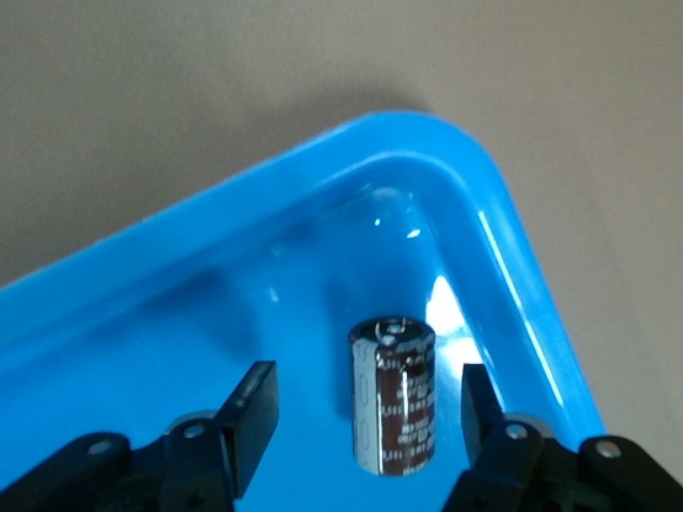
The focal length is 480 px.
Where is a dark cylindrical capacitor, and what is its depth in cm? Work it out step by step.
Position in the image: (392, 348)
Opposite edges: (392, 317), (392, 474)
Apparent size = 474 - 317 = 157 px
Real size ≈ 5.2 cm
Depth = focal length × real size / apparent size = 480 × 5.2 / 157 = 15.9 cm
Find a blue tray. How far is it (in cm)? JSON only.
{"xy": [387, 216], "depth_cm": 17.0}
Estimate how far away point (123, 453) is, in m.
0.104
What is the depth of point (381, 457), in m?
0.158
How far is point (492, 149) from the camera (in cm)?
17.6
